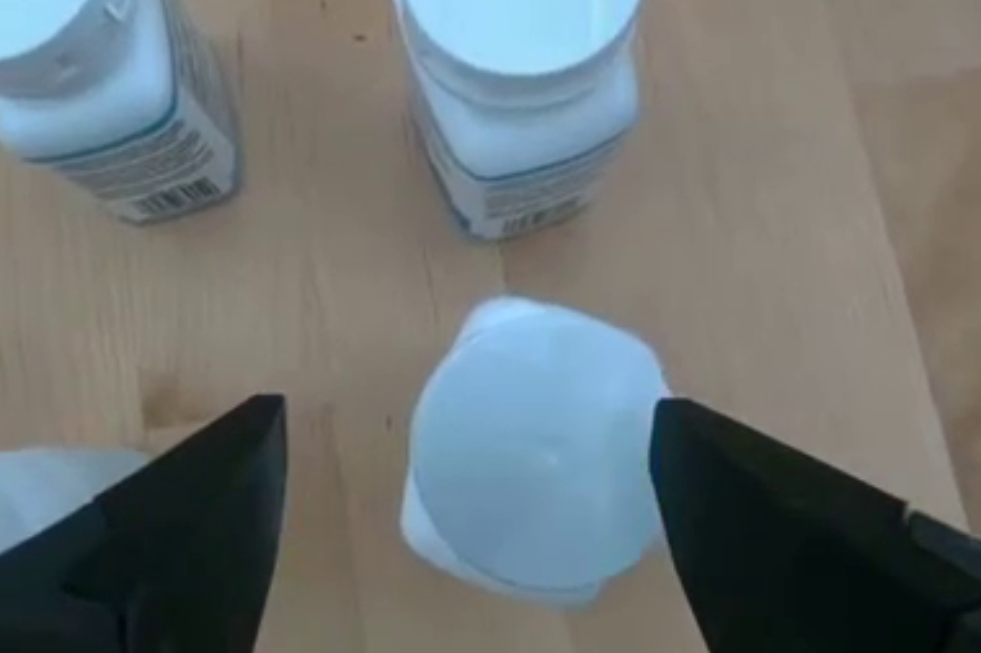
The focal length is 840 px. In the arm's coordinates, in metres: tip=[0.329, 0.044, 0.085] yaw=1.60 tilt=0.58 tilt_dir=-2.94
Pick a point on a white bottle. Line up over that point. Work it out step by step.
White bottle: at (527, 452)
Where the gripper would land: (472, 443)
Error right in the image ~ 0.007 m
Error up in the image ~ -0.001 m
Image right, in the arm's axes = (cos(yaw), sin(yaw)) = (cos(1.60), sin(1.60)) = (-0.029, 1.000)
Image up, in the arm's axes = (-sin(yaw), cos(yaw)) = (-1.000, -0.029)
Move = error right * image right + error up * image up = 0.007 * (-0.029, 1.000) + (-0.001) * (-1.000, -0.029) = (0.001, 0.007) m
Goal = tip + move = (0.329, 0.044) + (0.001, 0.007) = (0.330, 0.051) m
Length of the move = sqrt(0.001**2 + 0.007**2) = 0.007 m
Already lined up (within 0.02 m)? 0.007 < 0.02, so yes
